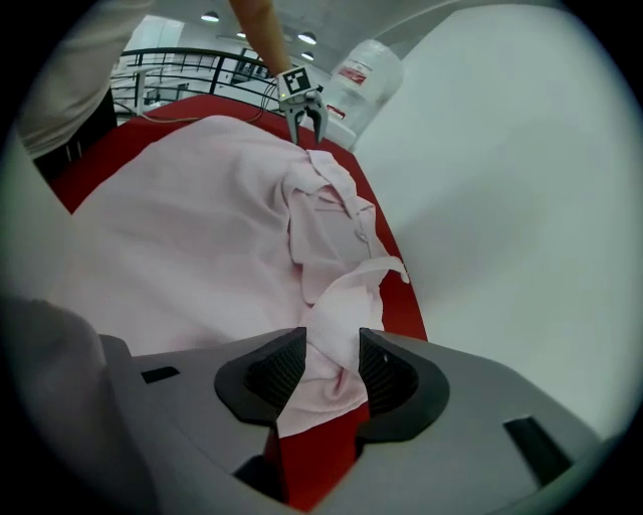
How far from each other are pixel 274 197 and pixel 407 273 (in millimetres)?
335

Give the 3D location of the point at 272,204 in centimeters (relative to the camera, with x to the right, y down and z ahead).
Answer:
(-8.2, -7.5, 21.1)

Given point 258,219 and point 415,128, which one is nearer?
point 258,219

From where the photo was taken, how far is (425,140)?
13.91 inches

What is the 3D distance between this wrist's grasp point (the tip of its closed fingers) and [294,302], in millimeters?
59

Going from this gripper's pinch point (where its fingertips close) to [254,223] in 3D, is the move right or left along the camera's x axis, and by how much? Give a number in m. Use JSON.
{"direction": "left", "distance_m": 0.081}

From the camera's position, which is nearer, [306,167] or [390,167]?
[306,167]

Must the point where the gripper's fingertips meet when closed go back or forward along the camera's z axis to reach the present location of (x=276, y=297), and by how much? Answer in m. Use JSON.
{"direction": "forward", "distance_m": 0.038}

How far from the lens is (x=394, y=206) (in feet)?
1.41

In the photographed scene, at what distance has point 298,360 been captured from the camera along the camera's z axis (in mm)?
97

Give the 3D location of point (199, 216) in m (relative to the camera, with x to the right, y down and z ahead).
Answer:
(-0.151, -0.045, 0.143)

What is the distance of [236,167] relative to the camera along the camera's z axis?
0.704 feet

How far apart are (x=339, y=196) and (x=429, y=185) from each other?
246 millimetres

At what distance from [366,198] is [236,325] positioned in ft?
1.52

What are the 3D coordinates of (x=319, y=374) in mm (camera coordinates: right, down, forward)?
(-8, 116, 125)

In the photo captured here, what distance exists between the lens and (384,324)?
0.23 metres

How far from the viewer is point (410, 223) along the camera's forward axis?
371mm

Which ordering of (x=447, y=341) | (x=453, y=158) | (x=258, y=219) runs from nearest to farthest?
(x=258, y=219) → (x=447, y=341) → (x=453, y=158)

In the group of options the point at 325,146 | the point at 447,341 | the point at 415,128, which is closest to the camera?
the point at 447,341

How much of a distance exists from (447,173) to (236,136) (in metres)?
0.51

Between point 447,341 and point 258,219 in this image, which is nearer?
point 258,219

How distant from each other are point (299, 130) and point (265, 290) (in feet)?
2.24

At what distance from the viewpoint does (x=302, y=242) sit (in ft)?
0.67

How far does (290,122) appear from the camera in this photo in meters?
0.31

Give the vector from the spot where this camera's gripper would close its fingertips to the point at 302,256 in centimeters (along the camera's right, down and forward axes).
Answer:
(-2.6, -5.1, 8.7)

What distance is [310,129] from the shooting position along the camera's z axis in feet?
2.00

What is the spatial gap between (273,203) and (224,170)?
10.7 centimetres
